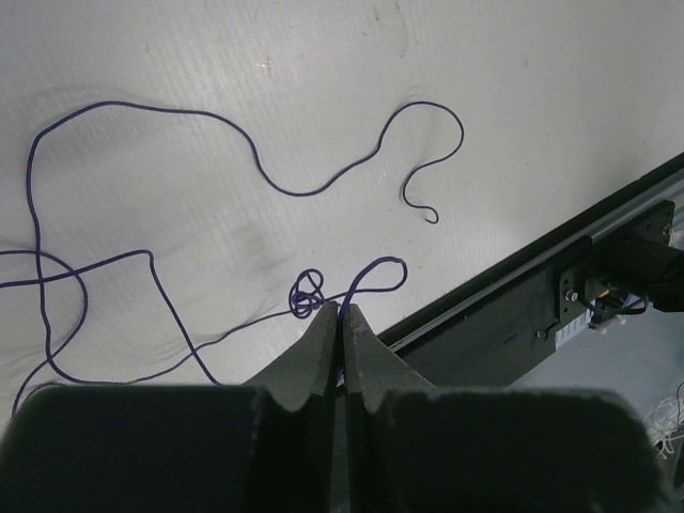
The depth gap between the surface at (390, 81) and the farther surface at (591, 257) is 18 cm.
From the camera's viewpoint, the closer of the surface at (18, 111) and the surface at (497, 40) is the surface at (18, 111).
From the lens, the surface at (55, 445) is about 3 cm away.
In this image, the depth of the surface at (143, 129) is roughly 22 cm.
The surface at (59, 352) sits 25 cm from the camera.
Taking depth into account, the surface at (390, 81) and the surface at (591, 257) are 32 cm apart.
